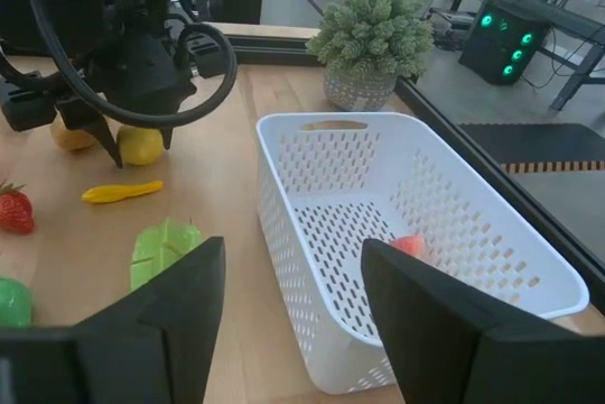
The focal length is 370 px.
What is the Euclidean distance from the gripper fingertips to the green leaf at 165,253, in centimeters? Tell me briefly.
The green leaf at 165,253 is 14.9 cm away.
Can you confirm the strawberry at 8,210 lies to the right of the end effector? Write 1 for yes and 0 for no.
0
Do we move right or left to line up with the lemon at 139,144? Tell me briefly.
Easy: left.
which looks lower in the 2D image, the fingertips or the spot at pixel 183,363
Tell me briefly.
The spot at pixel 183,363 is lower in the 2D image.
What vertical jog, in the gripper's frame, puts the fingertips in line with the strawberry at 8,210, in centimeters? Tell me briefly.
Move the gripper 4.6 cm down.
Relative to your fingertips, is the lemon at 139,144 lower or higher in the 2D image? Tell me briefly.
The lemon at 139,144 is higher in the 2D image.
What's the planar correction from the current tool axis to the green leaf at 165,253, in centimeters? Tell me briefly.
The gripper should go 7.2 cm left and 6.0 cm down.
